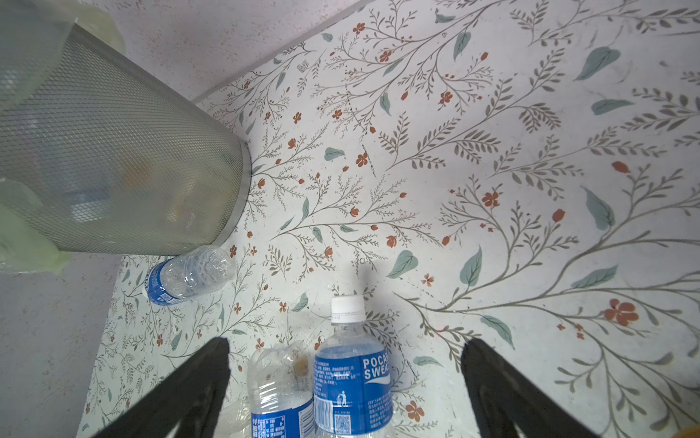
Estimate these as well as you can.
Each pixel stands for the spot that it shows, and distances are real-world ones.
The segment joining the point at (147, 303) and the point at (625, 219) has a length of 0.67 m.
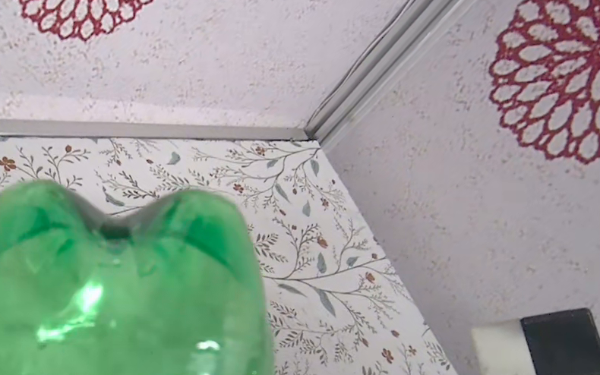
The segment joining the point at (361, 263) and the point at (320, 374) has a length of 0.19 m.
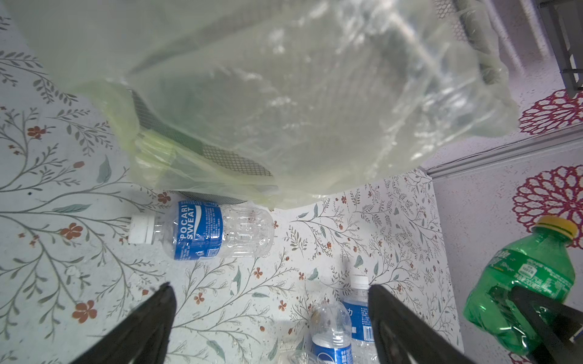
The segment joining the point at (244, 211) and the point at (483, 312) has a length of 0.33 m.
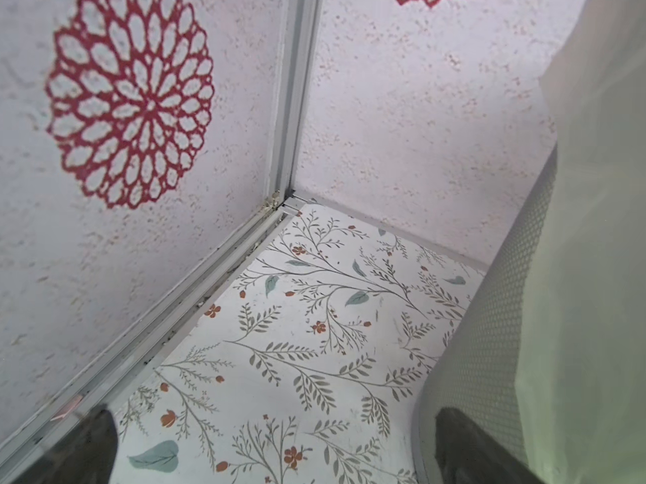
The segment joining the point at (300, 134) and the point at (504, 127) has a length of 0.27 m.
